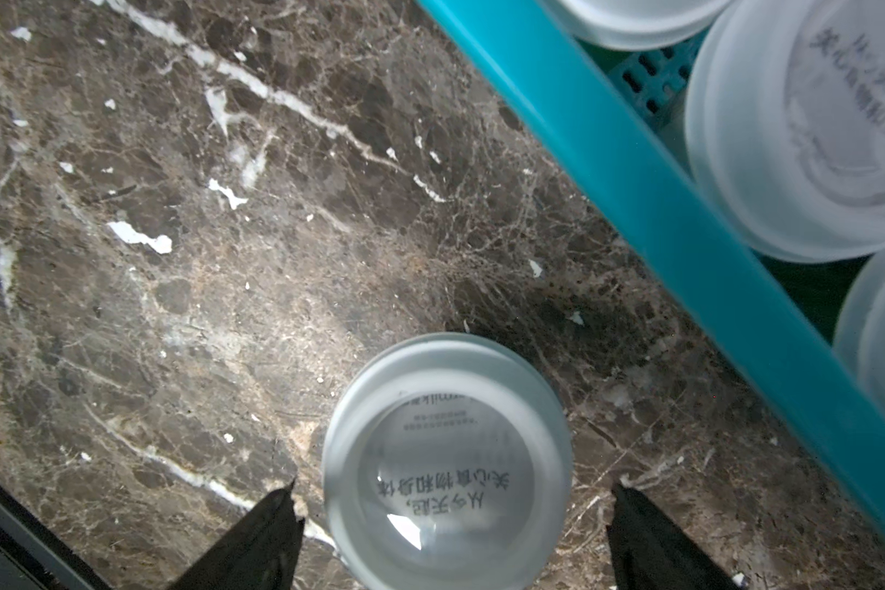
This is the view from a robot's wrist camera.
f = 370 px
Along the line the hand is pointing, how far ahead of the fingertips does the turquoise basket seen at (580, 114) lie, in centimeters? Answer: Approx. 0.5 centimeters.
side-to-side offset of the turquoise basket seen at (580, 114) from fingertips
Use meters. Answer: Roughly 0.021 meters right.
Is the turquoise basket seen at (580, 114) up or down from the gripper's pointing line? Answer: The gripper should go up.
